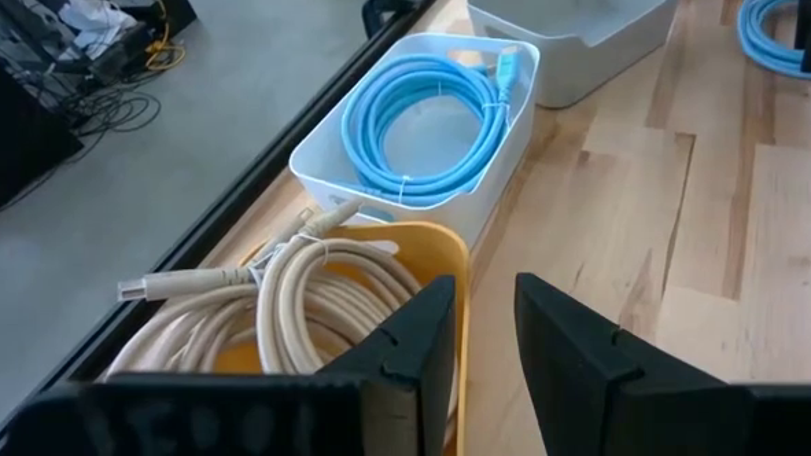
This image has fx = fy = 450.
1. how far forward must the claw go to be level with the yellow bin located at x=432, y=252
155 millimeters.
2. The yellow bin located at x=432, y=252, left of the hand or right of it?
Confirmed: left.
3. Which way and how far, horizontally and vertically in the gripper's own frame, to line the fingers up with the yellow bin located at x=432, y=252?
The gripper should go 14 millimeters to the left and 62 millimeters down.
